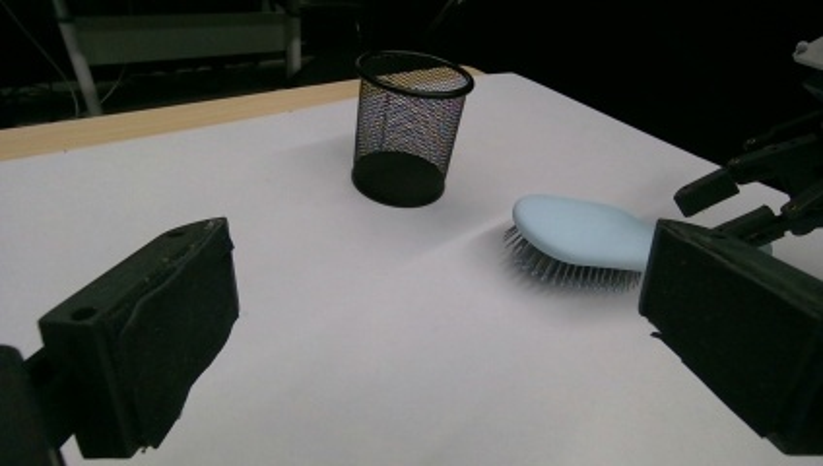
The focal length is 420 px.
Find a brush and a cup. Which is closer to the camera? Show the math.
Brush: pixel (579, 241), depth ≈ 27.7 cm
Cup: pixel (412, 146), depth ≈ 31.2 cm
Compare the depths: 27.7 < 31.2
Answer: brush
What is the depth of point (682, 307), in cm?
8.2
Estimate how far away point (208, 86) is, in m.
1.92
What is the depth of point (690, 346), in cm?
8.1
